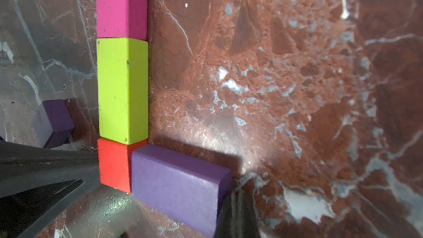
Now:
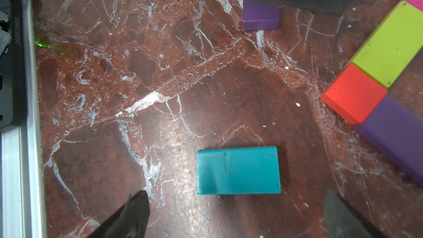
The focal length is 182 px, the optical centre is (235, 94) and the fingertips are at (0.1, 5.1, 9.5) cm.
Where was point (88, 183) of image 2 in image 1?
out of view
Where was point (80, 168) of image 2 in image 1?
out of view
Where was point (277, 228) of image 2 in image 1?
out of view
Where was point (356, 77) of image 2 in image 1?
[108, 151]
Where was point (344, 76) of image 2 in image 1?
[102, 157]
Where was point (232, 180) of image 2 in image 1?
out of view
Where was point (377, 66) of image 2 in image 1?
[113, 126]
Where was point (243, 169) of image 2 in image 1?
out of view
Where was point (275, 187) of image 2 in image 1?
out of view
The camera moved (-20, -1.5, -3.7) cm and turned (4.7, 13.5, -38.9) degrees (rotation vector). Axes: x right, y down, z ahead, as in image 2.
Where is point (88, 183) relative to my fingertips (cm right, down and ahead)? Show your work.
Same point in image 1: out of view, so can't triangulate
Depth by eye ≈ 16.2 cm
Right of the camera ≈ -13.1 cm
Down from the camera ≈ 7.4 cm
From the fingertips = (right, down, depth) - fingertips = (-13.1, 7.4, 16.2) - (0.1, 5.1, 9.5) = (-13.2, 2.3, 6.7) cm
Between the fingers? no
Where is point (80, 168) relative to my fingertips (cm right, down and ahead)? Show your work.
Same point in image 1: out of view, so can't triangulate
Depth by eye ≈ 16.6 cm
Right of the camera ≈ -14.1 cm
Down from the camera ≈ 6.3 cm
From the fingertips = (right, down, depth) - fingertips = (-14.1, 6.3, 16.6) - (0.1, 5.1, 9.5) = (-14.2, 1.2, 7.1) cm
Between the fingers? no
